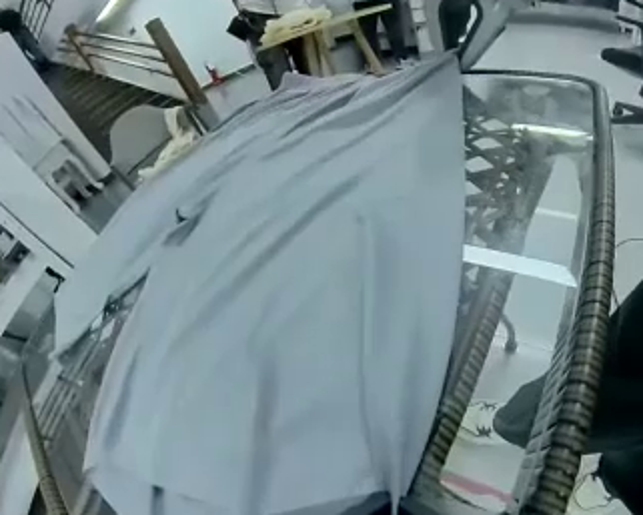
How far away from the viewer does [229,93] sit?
4.62 meters

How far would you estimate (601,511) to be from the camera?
32.1 centimetres

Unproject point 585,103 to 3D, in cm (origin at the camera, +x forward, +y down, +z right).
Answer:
(23.8, -18.0, 25.1)

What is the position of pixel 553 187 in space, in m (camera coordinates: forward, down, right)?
(0.179, -0.060, 0.157)

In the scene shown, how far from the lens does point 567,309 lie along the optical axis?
0.12 metres

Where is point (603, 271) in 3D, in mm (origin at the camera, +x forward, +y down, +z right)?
(118, -3, 145)

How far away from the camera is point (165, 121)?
5.593ft

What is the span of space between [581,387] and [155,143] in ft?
6.74

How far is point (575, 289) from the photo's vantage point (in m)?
0.12

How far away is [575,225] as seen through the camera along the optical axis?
150 millimetres

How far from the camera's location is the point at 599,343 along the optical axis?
0.318 feet

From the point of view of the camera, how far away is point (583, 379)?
0.09 metres

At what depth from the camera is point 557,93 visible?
0.874ft
